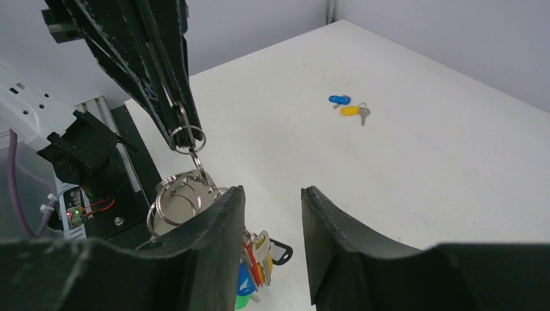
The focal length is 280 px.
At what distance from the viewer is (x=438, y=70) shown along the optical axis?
67.4 centimetres

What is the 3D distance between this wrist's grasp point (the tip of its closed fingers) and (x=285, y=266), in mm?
271

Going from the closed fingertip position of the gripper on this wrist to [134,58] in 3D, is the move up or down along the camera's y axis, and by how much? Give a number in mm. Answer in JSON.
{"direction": "up", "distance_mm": 65}

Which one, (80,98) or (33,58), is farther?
(80,98)

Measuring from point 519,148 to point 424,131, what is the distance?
0.518 ft

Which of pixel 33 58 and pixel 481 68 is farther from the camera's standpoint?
pixel 481 68

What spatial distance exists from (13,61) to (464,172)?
34.64 inches

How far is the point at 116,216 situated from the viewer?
45.0 cm

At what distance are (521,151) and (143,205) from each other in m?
0.664

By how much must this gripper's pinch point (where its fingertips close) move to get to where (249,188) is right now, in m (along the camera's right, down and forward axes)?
(-0.043, 0.035, 0.326)

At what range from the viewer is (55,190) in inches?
19.75

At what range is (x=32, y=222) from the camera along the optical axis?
0.462 metres

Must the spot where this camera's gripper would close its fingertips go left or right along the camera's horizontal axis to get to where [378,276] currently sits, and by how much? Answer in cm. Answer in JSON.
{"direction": "right", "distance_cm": 1.8}

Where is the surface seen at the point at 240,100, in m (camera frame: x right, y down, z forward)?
(-0.079, -0.130, 0.640)

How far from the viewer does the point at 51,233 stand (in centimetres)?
44.7

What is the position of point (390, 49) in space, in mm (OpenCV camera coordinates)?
(310, -293, 752)

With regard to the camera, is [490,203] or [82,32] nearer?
[82,32]

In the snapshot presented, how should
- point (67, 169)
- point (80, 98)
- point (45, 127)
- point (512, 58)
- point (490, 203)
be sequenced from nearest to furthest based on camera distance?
1. point (45, 127)
2. point (67, 169)
3. point (490, 203)
4. point (512, 58)
5. point (80, 98)

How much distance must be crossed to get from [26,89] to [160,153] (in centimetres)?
22.6

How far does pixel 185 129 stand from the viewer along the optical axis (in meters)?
0.151

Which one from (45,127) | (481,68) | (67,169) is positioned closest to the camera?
(45,127)

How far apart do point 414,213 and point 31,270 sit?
1.533 ft

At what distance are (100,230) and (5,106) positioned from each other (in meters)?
0.209

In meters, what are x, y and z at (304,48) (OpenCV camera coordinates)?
(0.081, -0.305, 0.781)

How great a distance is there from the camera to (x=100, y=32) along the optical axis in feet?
0.403

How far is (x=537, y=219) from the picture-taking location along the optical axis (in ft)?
1.331

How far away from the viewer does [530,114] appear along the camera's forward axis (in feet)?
1.814
